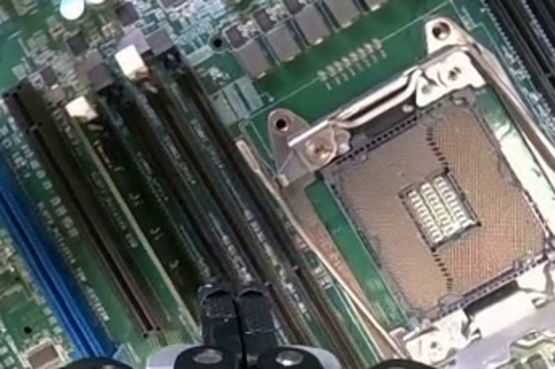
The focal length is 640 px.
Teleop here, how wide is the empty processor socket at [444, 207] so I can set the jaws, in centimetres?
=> Roughly 4.8 centimetres.
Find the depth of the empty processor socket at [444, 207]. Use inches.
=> Roughly 7.7 inches.
